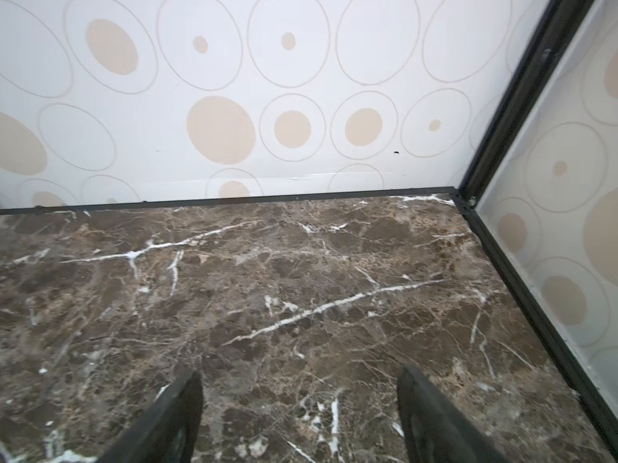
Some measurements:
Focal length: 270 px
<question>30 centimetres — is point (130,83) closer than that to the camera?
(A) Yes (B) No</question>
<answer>B</answer>
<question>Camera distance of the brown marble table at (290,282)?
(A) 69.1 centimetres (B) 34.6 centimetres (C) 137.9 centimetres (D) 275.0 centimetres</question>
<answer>B</answer>
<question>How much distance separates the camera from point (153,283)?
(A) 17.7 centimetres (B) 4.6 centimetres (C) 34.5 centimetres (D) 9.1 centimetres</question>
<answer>C</answer>
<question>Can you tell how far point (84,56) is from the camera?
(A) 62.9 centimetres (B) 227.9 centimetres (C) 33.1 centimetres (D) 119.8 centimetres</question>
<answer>C</answer>
